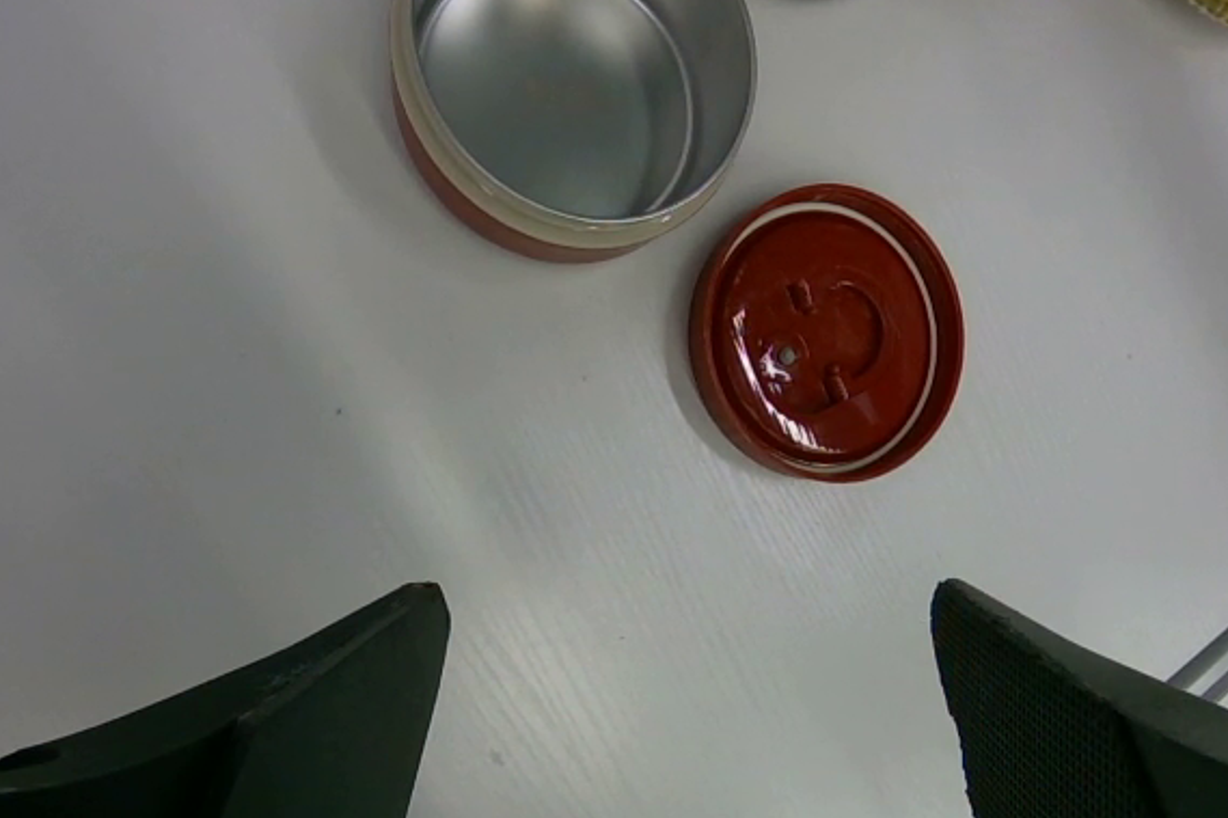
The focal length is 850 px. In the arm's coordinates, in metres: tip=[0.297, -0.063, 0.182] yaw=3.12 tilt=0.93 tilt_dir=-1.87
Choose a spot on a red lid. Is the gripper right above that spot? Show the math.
Red lid: pixel (825, 331)
Where the gripper would land: (533, 552)
Offset right in the picture ≈ 0.118 m
Offset up in the picture ≈ 0.087 m
Picture right, in the arm's axes = (cos(yaw), sin(yaw)) = (cos(3.12), sin(3.12)) = (-1.000, 0.022)
Picture up, in the arm's axes = (-sin(yaw), cos(yaw)) = (-0.022, -1.000)
Move = offset right * picture right + offset up * picture up = 0.118 * (-1.000, 0.022) + 0.087 * (-0.022, -1.000) = (-0.120, -0.084) m
Target = tip + move = (0.297, -0.063) + (-0.120, -0.084) = (0.177, -0.147) m
Distance to move = sqrt((-0.120)^2 + (-0.084)^2) = 0.146 m
Lined up (within 0.02 m)? 0.146 >= 0.02, so no
